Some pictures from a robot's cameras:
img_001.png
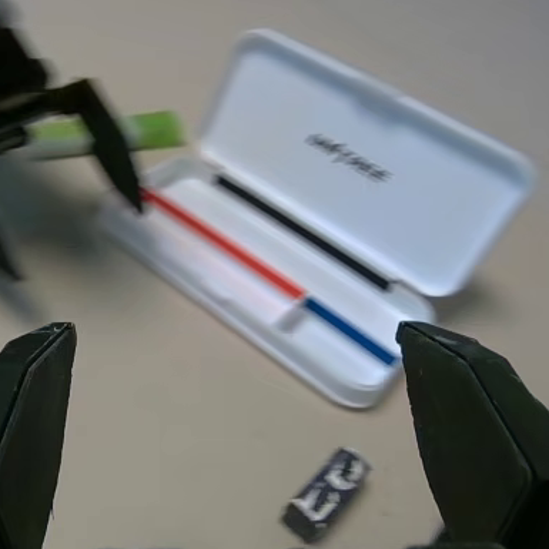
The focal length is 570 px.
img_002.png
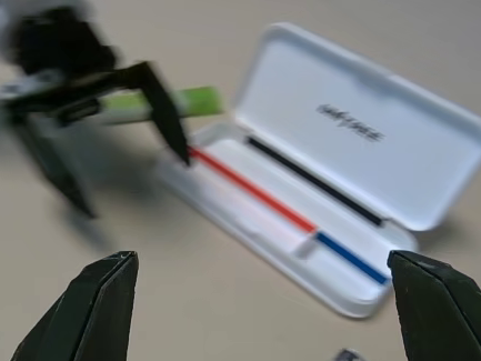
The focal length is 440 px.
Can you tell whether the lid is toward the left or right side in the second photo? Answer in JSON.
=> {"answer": "right"}
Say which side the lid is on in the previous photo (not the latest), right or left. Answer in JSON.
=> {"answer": "right"}
